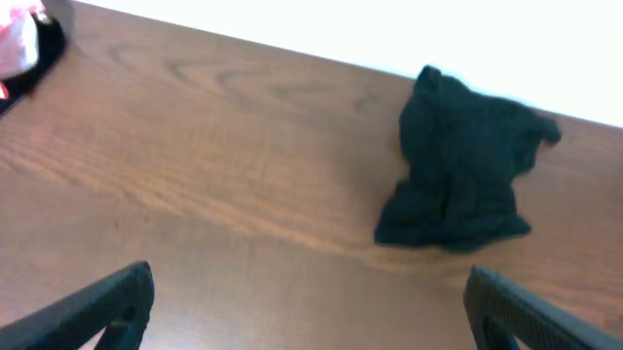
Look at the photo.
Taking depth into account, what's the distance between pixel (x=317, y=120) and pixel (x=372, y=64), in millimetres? I get 156 mm.
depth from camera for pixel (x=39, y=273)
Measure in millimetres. Its depth is about 394 mm.
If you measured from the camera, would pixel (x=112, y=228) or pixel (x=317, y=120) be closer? Pixel (x=112, y=228) is nearer.
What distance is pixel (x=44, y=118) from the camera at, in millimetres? 489 mm from the camera.
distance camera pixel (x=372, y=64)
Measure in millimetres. That's 571 mm.
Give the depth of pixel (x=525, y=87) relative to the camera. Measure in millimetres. Looks like 530 mm.
